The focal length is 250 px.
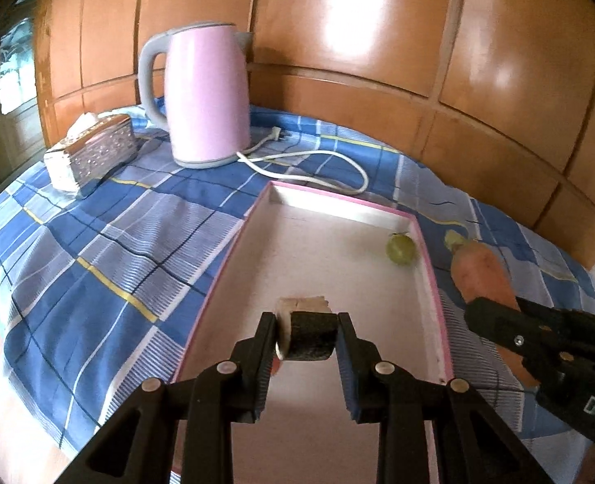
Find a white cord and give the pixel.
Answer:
(365,179)

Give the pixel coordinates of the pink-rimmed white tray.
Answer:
(338, 209)

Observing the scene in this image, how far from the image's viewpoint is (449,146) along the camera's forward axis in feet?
1.399

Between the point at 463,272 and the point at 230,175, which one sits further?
the point at 230,175

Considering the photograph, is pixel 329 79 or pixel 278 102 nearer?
pixel 329 79

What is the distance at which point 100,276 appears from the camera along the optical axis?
206 millimetres

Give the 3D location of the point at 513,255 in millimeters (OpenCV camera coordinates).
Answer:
(379, 18, 323)

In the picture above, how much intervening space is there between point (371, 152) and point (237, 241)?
35.8cm

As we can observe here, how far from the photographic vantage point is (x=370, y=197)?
0.365m

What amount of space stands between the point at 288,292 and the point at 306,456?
0.454 feet

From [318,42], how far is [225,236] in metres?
0.417

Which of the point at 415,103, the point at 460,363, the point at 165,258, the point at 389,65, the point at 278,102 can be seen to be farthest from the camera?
the point at 278,102

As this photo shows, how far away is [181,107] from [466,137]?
1.728ft

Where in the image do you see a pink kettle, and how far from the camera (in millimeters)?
(205, 94), 312 millimeters

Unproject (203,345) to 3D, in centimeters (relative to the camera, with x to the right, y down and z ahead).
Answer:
(-6.8, 7.3, 16.1)

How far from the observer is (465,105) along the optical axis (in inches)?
14.21

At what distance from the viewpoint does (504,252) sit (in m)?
0.315

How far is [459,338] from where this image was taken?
0.638 feet

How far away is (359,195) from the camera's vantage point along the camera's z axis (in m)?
0.367

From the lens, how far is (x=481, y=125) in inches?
14.58

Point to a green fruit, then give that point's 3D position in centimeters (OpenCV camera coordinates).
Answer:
(400, 248), at (10.9, 0.7, 25.2)

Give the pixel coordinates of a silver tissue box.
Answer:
(91, 151)
